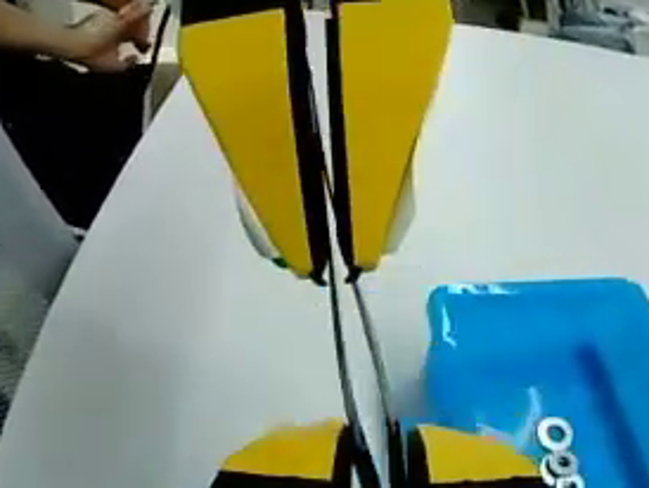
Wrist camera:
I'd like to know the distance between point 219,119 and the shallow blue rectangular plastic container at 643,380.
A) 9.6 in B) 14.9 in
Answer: A
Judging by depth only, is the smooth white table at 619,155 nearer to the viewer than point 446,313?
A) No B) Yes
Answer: A
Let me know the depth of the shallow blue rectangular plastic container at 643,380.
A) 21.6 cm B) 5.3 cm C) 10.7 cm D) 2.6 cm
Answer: A
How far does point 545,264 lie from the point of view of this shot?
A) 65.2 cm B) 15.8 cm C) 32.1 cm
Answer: C
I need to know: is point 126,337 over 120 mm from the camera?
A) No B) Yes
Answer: B
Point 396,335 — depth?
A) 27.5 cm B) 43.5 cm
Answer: A
